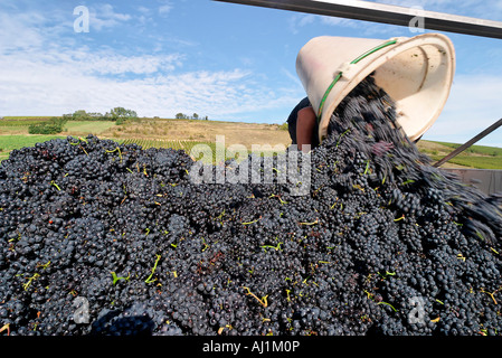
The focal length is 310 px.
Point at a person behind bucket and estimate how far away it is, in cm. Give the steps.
Position in the image: (303, 125)
Edges: (302, 100), (305, 151)
Size in the image = √((305 - 302)² + (151 - 100)²) = 51 px
Real size ≈ 23.8 cm
Depth = focal length · real size / size in the image = 310 · 23.8 / 51 = 144.7 cm
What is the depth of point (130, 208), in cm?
88.6
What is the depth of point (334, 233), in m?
0.92
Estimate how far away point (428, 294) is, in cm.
83.2
